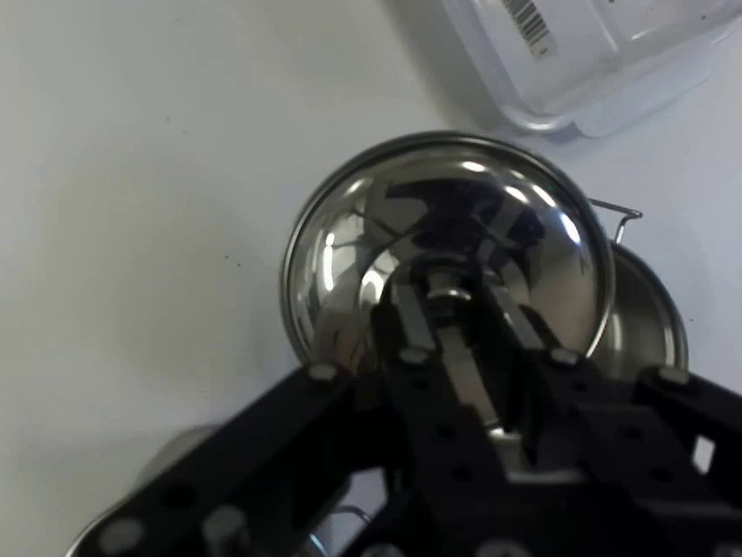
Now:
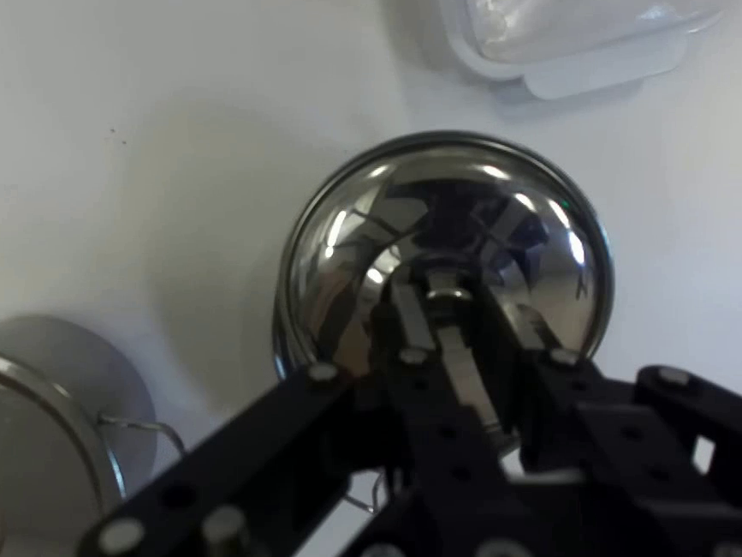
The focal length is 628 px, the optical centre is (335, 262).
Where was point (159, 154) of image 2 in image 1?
[266, 265]
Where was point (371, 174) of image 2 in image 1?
moved
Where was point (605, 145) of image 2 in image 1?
[657, 160]
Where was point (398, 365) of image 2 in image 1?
on the gripper
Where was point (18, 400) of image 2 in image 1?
hidden
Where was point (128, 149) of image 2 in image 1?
[239, 267]
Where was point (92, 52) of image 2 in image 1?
[191, 193]
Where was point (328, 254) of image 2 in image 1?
moved
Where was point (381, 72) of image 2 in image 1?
hidden
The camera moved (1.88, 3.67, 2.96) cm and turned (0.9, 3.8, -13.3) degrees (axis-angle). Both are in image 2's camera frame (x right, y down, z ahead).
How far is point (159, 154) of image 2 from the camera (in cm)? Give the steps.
In image 1: (266, 265)
Lens distortion: small
With the camera's turn undone = (266, 265) rotated by (-0.9, -3.8, 13.3) degrees = (224, 254)
Disparity in y = 254 − 154 = 100 px
Pixels from centre = 254 − 262 = -8 px
Depth = (focal length × move down − pixels from centre × move ahead) ÷ disparity = (628 × 3.67 − (-8) × 2.96) ÷ 100 = (2304.76 − (-23.68)) ÷ 100 = 2328.44 ÷ 100 = 23.3 cm
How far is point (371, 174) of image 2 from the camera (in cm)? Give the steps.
In image 1: it moved, so can't triangulate
Estimated depth ≈ 18.5 cm
